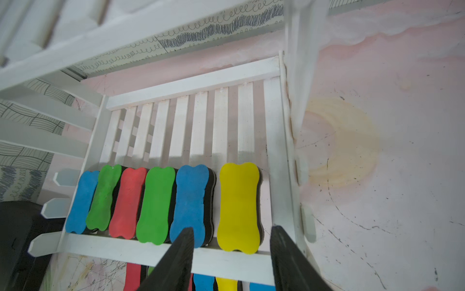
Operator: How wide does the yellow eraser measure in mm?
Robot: 35 millimeters
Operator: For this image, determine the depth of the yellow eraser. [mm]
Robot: 145 millimeters
